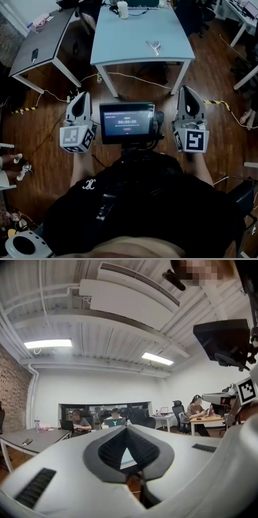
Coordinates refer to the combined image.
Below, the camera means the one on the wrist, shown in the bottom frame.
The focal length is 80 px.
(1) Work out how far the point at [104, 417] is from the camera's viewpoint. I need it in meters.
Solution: The point at [104, 417] sits 1.888 meters from the camera.
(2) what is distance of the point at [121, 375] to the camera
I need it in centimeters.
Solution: The camera sees the point at [121, 375] at a depth of 282.8 centimeters.
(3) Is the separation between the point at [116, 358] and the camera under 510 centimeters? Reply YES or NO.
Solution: YES
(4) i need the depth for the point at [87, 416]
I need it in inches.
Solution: The z-distance from the camera to the point at [87, 416] is 70.9 inches.
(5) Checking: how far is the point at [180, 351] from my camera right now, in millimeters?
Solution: Measured from the camera, the point at [180, 351] is 1982 millimeters away.
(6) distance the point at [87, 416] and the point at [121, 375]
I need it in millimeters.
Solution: The direct distance between the point at [87, 416] and the point at [121, 375] works out to 1840 millimeters.
